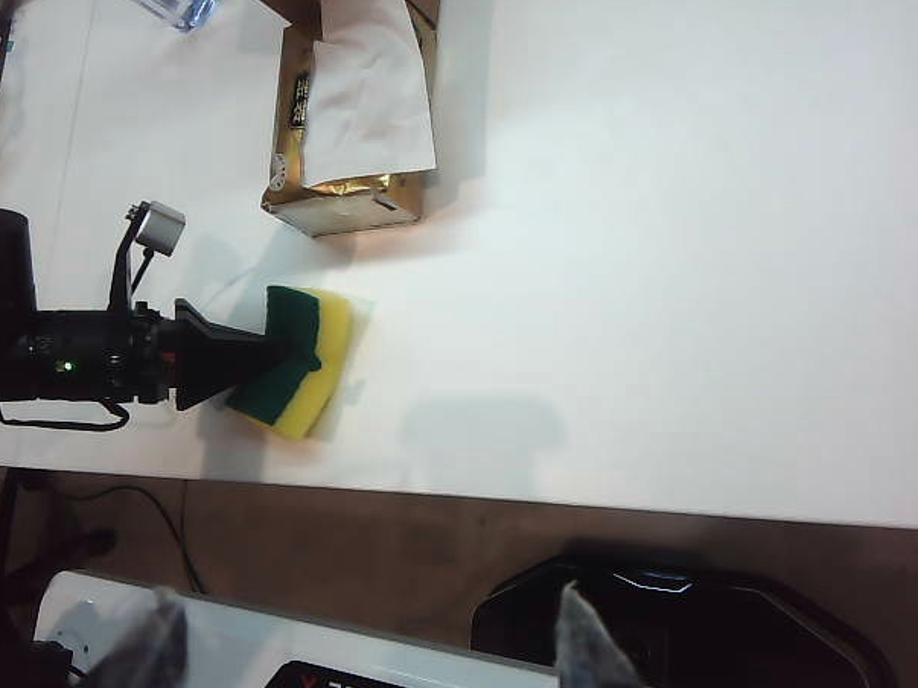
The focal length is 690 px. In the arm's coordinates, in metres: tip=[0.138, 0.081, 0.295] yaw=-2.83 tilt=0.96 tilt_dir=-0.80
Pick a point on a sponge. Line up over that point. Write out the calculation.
Sponge: pixel (286, 396)
Spot straight below the gripper: (852, 545)
Error right in the picture ≈ -0.277 m
Error up in the picture ≈ 0.095 m
Picture right, in the arm's axes = (cos(yaw), sin(yaw)) = (cos(-2.83), sin(-2.83)) = (-0.952, -0.307)
Picture up, in the arm's axes = (-sin(yaw), cos(yaw)) = (0.307, -0.952)
Move = error right × picture right + error up × picture up = -0.277 × (-0.952, -0.307) + 0.095 × (0.307, -0.952) = (0.293, -0.005) m
New position = tip + move = (0.138, 0.081) + (0.293, -0.005) = (0.431, 0.076) m
Length of the move = √(0.293² + (-0.005)²) = 0.293 m
Lined up already (within 0.02 m)? 0.293 ≥ 0.02, so no
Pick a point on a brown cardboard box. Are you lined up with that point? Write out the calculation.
Brown cardboard box: pixel (375, 201)
Spot straight below the gripper: (852, 545)
Error right in the picture ≈ -0.188 m
Error up in the picture ≈ 0.206 m
Picture right, in the arm's axes = (cos(yaw), sin(yaw)) = (cos(-2.83), sin(-2.83)) = (-0.952, -0.307)
Picture up, in the arm's axes = (-sin(yaw), cos(yaw)) = (0.307, -0.952)
Move = error right × picture right + error up × picture up = -0.188 × (-0.952, -0.307) + 0.206 × (0.307, -0.952) = (0.242, -0.138) m
New position = tip + move = (0.138, 0.081) + (0.242, -0.138) = (0.380, -0.057) m
Length of the move = √(0.242² + (-0.138)²) = 0.279 m
Lined up (within 0.02 m)? 0.279 ≥ 0.02, so no
